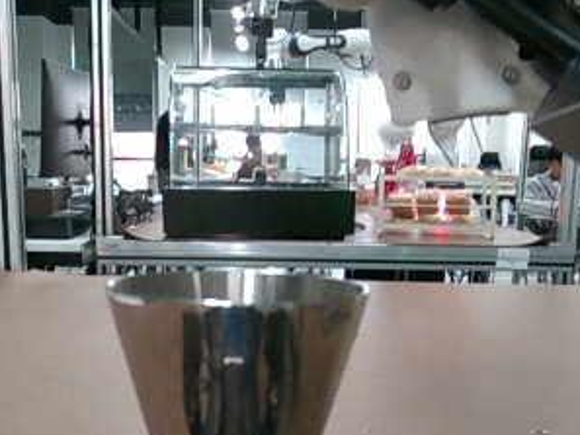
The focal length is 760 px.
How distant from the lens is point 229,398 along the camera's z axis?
114 mm

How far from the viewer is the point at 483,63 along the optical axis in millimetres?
280

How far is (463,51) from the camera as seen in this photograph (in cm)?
28.1

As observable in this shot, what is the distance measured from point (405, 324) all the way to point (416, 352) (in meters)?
0.135

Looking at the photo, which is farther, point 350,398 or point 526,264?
point 526,264

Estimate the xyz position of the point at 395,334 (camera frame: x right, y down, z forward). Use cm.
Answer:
(12.4, 13.9, 88.7)

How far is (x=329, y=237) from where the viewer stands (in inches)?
77.06

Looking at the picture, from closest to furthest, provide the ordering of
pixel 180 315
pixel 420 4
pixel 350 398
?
pixel 180 315, pixel 420 4, pixel 350 398

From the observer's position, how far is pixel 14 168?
123.1cm

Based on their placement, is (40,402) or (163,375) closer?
(163,375)

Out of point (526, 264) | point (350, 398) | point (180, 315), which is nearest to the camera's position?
point (180, 315)

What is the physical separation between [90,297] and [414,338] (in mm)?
474

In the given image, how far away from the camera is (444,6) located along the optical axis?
0.892 ft

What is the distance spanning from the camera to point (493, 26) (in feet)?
0.886

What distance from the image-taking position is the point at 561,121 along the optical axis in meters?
0.236

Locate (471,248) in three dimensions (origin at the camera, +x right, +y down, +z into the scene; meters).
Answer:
(0.450, 0.080, 1.888)

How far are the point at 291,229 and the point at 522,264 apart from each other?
58.1 centimetres

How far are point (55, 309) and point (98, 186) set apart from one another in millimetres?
908

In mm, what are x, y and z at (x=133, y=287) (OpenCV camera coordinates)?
(-27, 12, 131)

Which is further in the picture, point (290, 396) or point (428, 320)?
point (428, 320)

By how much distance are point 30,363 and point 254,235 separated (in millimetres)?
1202

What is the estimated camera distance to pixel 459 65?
283mm
